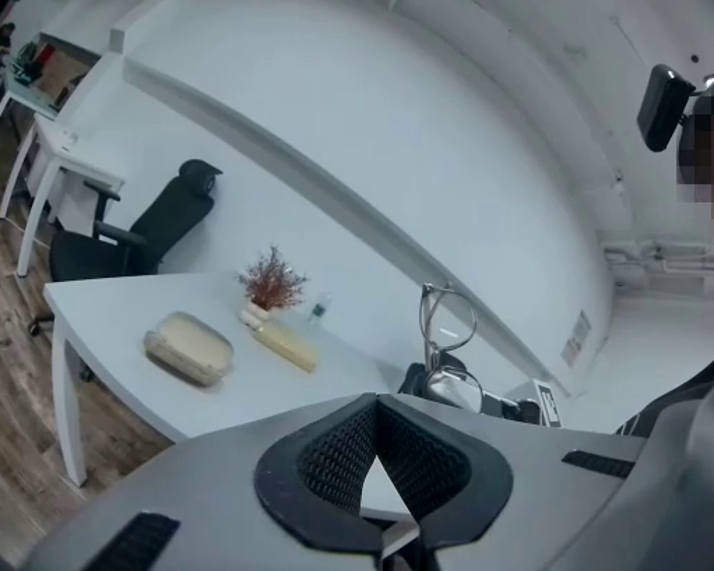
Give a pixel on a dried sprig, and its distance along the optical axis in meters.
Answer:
x=271, y=277, 0.7 meters
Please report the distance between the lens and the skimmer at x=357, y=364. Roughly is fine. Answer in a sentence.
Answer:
This photo doesn't show any skimmer.
